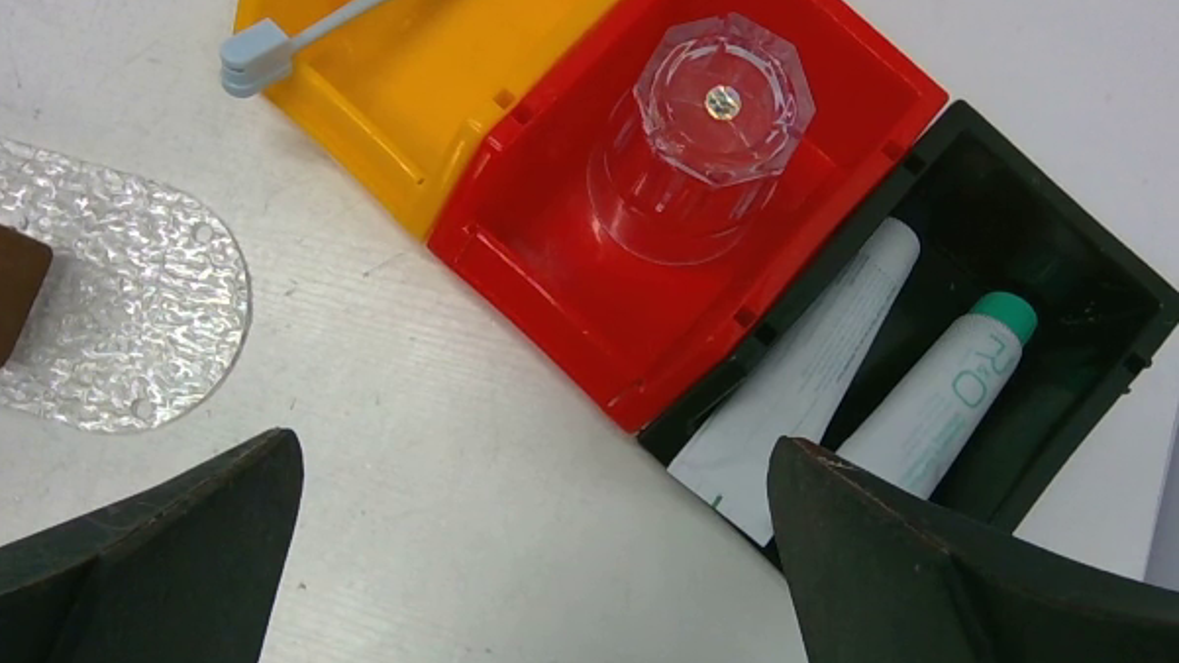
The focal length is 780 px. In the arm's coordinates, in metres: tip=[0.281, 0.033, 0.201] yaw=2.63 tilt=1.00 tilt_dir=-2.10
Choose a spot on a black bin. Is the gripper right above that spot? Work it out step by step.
Black bin: at (1072, 281)
Where the gripper would land: (521, 456)
Offset right in the image ≈ 0.228 m
Offset up in the image ≈ 0.074 m
Image right, in the arm's axes = (cos(yaw), sin(yaw)) = (cos(2.63), sin(2.63)) = (-0.872, 0.490)
Image up, in the arm's axes = (-sin(yaw), cos(yaw)) = (-0.490, -0.872)
Move = offset right × image right + offset up × image up = 0.228 × (-0.872, 0.490) + 0.074 × (-0.490, -0.872) = (-0.235, 0.047) m
New position = tip + move = (0.281, 0.033) + (-0.235, 0.047) = (0.046, 0.080) m
Distance to move = √((-0.235)² + 0.047²) = 0.240 m
Lined up (within 0.02 m)? 0.240 ≥ 0.02, so no
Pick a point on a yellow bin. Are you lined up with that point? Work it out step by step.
Yellow bin: at (416, 85)
Where the gripper would land: (521, 456)
Offset right in the image ≈ -0.053 m
Offset up in the image ≈ 0.176 m
Image right, in the arm's axes = (cos(yaw), sin(yaw)) = (cos(2.63), sin(2.63)) = (-0.872, 0.490)
Image up, in the arm's axes = (-sin(yaw), cos(yaw)) = (-0.490, -0.872)
Move = offset right × image right + offset up × image up = -0.053 × (-0.872, 0.490) + 0.176 × (-0.490, -0.872) = (-0.040, -0.179) m
New position = tip + move = (0.281, 0.033) + (-0.040, -0.179) = (0.241, -0.146) m
Distance to move = √((-0.040)² + (-0.179)²) = 0.183 m
Lined up (within 0.02 m)? 0.183 ≥ 0.02, so no
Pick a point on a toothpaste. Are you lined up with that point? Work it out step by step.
Toothpaste: at (817, 361)
Where the gripper would land: (521, 456)
Offset right in the image ≈ 0.118 m
Offset up in the image ≈ 0.039 m
Image right, in the arm's axes = (cos(yaw), sin(yaw)) = (cos(2.63), sin(2.63)) = (-0.872, 0.490)
Image up, in the arm's axes = (-sin(yaw), cos(yaw)) = (-0.490, -0.872)
Move = offset right × image right + offset up × image up = 0.118 × (-0.872, 0.490) + 0.039 × (-0.490, -0.872) = (-0.122, 0.024) m
New position = tip + move = (0.281, 0.033) + (-0.122, 0.024) = (0.159, 0.057) m
Distance to move = √((-0.122)² + 0.024²) = 0.124 m
Lined up (within 0.02 m)? 0.124 ≥ 0.02, so no
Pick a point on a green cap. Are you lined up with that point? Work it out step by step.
Green cap: at (1005, 312)
Where the gripper would land: (521, 456)
Offset right in the image ≈ 0.212 m
Offset up in the image ≈ 0.064 m
Image right, in the arm's axes = (cos(yaw), sin(yaw)) = (cos(2.63), sin(2.63)) = (-0.872, 0.490)
Image up, in the arm's axes = (-sin(yaw), cos(yaw)) = (-0.490, -0.872)
Move = offset right × image right + offset up × image up = 0.212 × (-0.872, 0.490) + 0.064 × (-0.490, -0.872) = (-0.216, 0.048) m
New position = tip + move = (0.281, 0.033) + (-0.216, 0.048) = (0.065, 0.081) m
Distance to move = √((-0.216)² + 0.048²) = 0.221 m
Lined up (within 0.02 m)? 0.221 ≥ 0.02, so no
